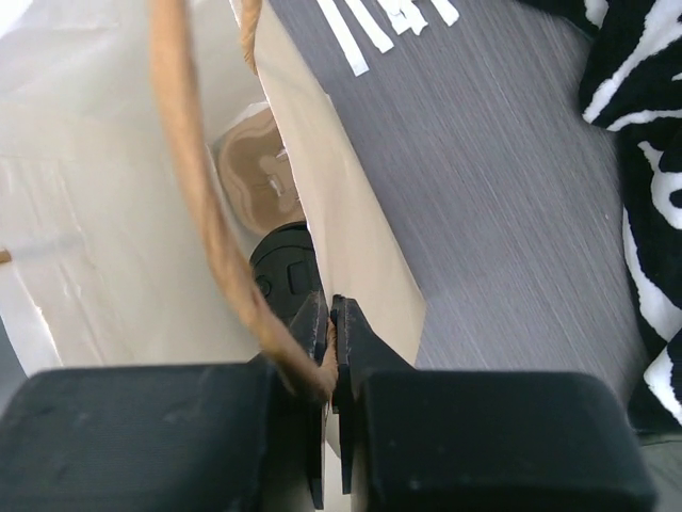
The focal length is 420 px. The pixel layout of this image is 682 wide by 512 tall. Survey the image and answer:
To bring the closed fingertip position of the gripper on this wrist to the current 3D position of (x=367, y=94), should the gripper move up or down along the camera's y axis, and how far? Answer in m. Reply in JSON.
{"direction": "up", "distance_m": 0.171}

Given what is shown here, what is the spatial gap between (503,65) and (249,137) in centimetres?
25.1

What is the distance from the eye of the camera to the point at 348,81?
395 mm

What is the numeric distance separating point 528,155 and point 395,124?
0.429 ft

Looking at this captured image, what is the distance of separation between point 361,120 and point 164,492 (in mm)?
397

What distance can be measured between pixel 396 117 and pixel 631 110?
0.20 metres

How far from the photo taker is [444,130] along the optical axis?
398 millimetres

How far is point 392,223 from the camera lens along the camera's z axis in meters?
0.41

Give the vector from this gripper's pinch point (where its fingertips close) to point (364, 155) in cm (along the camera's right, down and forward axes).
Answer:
(2.4, -11.4, 25.0)

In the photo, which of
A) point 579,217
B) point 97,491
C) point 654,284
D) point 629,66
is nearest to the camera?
point 97,491

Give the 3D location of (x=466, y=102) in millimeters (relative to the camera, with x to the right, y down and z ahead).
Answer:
(118, -145, 396)

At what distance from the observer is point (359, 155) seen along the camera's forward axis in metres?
0.40

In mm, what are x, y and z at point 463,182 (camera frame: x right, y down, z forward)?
(116, -70, 402)

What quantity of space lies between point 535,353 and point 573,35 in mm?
307

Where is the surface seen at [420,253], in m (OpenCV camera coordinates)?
(0.076, -0.002, 0.407)

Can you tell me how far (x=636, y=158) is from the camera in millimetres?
369

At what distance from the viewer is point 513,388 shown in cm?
3.4

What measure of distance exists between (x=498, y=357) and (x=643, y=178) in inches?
8.20

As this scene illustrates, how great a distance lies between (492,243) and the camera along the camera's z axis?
406 millimetres

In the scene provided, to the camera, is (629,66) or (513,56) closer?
(629,66)

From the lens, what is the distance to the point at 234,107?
30.5cm

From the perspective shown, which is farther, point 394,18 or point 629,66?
point 394,18

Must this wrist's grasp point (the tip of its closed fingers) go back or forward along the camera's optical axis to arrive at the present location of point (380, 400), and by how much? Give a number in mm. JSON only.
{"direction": "back", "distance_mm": 110}

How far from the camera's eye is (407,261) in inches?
16.04

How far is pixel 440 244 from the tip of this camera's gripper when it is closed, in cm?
27.7

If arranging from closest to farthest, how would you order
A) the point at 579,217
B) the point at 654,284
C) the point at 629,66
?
the point at 629,66, the point at 654,284, the point at 579,217

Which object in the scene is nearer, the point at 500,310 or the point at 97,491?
the point at 97,491
